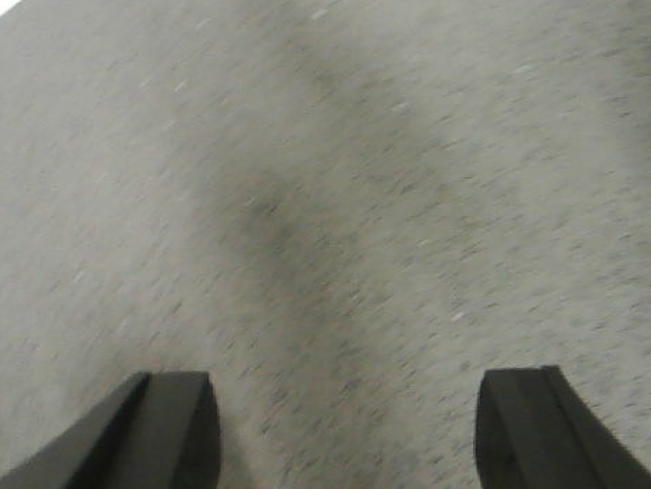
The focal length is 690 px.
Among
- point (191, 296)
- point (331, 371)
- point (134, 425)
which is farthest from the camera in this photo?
point (191, 296)

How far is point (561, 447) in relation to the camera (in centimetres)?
8.9

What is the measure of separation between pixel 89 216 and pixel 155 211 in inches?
1.88

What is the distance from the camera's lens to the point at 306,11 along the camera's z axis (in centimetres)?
43.2

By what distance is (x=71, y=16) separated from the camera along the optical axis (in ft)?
1.621

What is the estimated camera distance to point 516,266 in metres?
0.355

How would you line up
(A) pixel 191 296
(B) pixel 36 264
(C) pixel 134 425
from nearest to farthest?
(C) pixel 134 425, (A) pixel 191 296, (B) pixel 36 264

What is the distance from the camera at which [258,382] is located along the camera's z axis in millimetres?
387

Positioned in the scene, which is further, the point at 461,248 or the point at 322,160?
the point at 322,160

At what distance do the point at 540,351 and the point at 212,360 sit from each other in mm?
182

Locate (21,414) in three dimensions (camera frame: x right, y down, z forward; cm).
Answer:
(-18.7, 10.5, 43.3)

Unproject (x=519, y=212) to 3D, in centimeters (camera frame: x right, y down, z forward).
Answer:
(10.2, -1.7, 36.1)

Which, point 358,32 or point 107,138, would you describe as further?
point 107,138

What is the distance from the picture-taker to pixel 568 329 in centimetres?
34.1

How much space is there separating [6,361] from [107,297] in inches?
3.18

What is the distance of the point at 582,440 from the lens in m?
0.090

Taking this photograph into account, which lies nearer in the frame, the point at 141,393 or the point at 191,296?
the point at 141,393

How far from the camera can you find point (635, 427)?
0.322 meters

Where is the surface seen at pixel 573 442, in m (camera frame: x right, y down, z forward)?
(0.032, 0.026, 0.090)

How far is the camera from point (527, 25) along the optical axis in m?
0.382

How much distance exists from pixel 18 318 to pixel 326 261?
0.687 feet

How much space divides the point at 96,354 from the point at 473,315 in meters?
0.229
